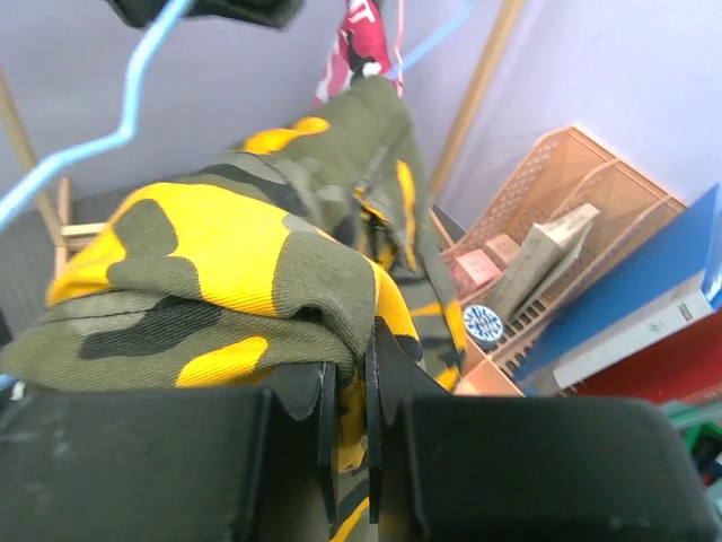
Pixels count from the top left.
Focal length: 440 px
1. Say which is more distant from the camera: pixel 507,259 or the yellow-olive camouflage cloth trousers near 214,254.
pixel 507,259
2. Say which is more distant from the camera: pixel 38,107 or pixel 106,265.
pixel 38,107
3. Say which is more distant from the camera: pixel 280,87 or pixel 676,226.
pixel 280,87
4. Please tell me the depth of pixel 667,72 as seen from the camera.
about 522 mm
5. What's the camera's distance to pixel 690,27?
about 491 mm
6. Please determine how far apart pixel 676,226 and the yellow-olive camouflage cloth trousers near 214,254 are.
about 604 mm
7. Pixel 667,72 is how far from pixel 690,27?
about 48 mm
